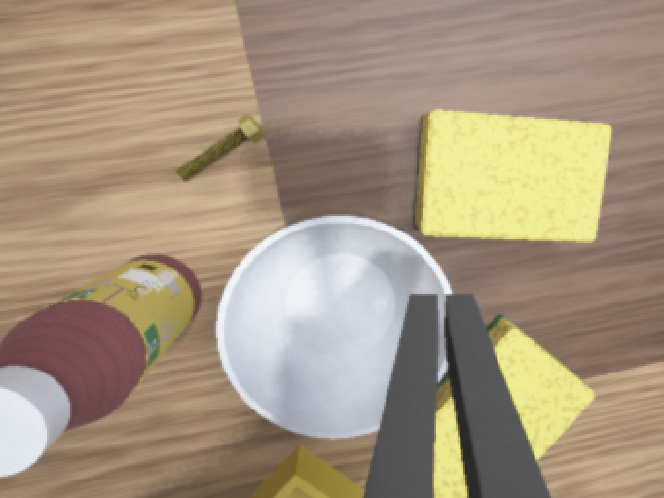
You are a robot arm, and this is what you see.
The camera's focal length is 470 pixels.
Q1. depth of the sponge at pixel (509, 177)
A1. 23.4 cm

Q2. Along the viewing direction, how far away is the spot at pixel (324, 391)?
A2. 27.7 cm

Q3. Estimate the distance that separates the bottle at pixel (67, 366) and the sponge at pixel (509, 177).
A3. 20.4 cm

Q4. How far into the scene is the bottle at pixel (67, 366), counting from the camera?
A4. 17.8 cm

Q5. Say how far the spot at pixel (333, 251) is from the bowl at pixel (324, 321).
A5. 4.4 cm

